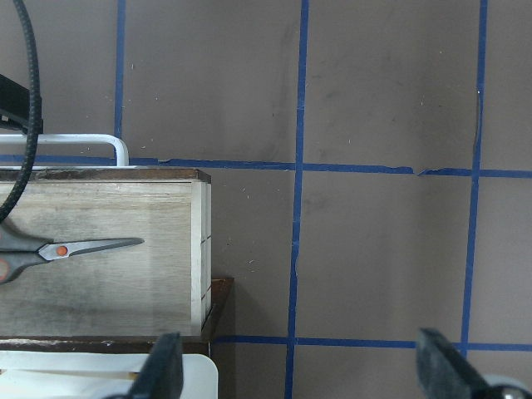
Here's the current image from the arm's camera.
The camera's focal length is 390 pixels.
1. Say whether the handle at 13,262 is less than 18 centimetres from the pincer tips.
No
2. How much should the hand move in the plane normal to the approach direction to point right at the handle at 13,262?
26.4 centimetres left, 2.6 centimetres down
